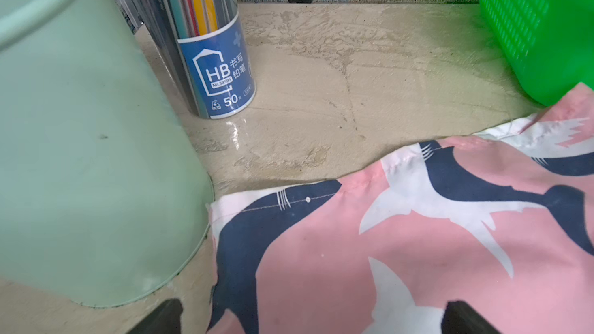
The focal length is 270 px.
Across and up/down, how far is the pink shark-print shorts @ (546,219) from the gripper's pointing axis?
Right by 14.6 centimetres / down by 2.3 centimetres.
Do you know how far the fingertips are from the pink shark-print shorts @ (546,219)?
16.7 centimetres.
